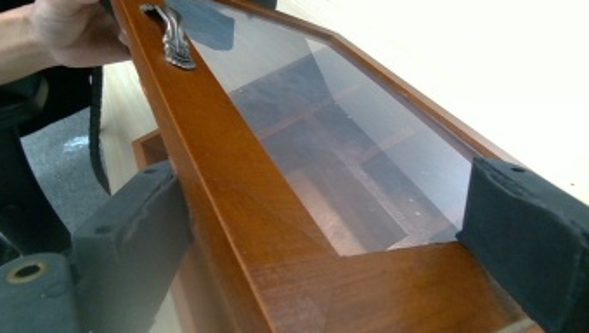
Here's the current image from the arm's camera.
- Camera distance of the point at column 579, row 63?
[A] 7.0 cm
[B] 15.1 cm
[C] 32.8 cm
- C
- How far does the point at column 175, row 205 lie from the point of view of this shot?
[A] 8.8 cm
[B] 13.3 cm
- A
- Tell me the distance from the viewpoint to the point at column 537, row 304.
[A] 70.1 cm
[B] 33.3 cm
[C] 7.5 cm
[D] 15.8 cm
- C
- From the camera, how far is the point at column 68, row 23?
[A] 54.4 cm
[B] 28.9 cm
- B
